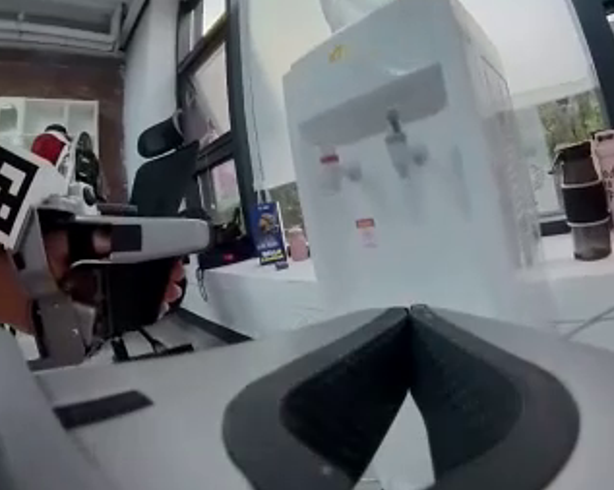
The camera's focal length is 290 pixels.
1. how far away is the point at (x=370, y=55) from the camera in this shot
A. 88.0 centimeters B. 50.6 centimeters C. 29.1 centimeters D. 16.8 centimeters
C
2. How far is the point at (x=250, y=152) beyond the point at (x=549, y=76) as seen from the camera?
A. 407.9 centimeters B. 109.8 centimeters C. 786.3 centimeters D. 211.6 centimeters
B
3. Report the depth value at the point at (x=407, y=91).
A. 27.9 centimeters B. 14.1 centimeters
A
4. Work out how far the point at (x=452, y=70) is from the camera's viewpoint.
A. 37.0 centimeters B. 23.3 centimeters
B
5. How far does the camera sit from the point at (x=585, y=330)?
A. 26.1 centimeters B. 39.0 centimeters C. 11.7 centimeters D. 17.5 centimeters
B
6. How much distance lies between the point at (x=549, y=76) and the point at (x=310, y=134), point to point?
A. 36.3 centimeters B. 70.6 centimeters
B
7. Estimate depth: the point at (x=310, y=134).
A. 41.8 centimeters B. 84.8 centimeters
A
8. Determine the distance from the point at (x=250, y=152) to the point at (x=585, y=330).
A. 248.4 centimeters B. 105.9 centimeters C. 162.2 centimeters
C
